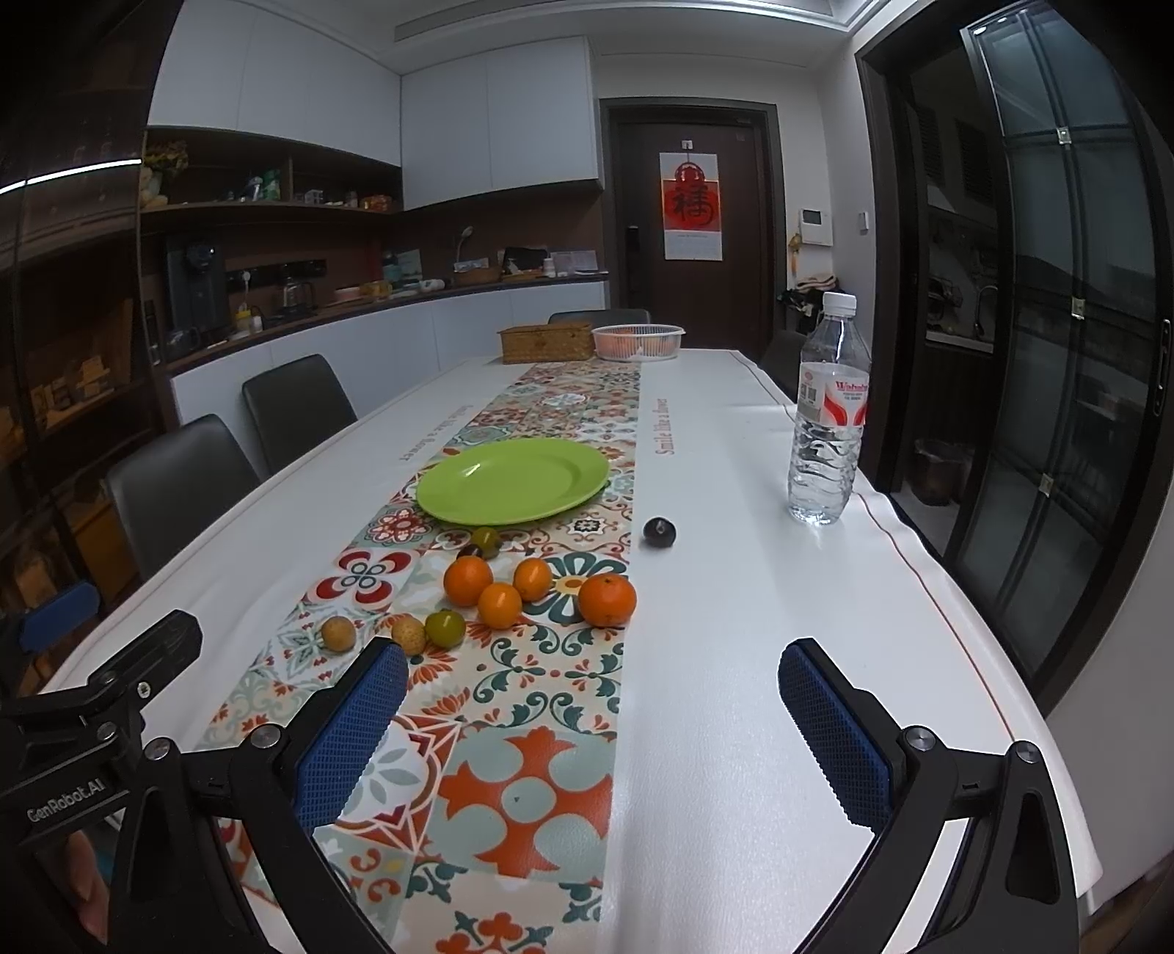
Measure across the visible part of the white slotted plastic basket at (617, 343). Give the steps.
True span ~ 23.3 cm
Opposite edges: (595, 345), (680, 340)
Span in pixels = sqrt((680 - 595)**2 + (345 - 340)**2) = 85 px
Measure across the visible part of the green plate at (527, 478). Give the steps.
True span ~ 21.5 cm
Opposite edges: (416, 492), (608, 471)
Span in pixels = sqrt((608 - 416)**2 + (492 - 471)**2) = 193 px
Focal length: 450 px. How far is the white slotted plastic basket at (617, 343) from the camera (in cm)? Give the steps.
Depth = focal length * true span / span in pixels = 450 * 23.3 / 85 = 123.4 cm
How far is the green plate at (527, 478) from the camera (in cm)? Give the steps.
Depth = focal length * true span / span in pixels = 450 * 21.5 / 193 = 50.1 cm
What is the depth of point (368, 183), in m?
1.741
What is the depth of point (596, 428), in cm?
68.6
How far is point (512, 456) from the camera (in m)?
0.573
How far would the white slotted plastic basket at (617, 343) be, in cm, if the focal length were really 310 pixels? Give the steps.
Depth = focal length * true span / span in pixels = 310 * 23.3 / 85 = 85.0 cm
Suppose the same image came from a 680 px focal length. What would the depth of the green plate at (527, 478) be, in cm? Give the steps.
Depth = focal length * true span / span in pixels = 680 * 21.5 / 193 = 75.8 cm
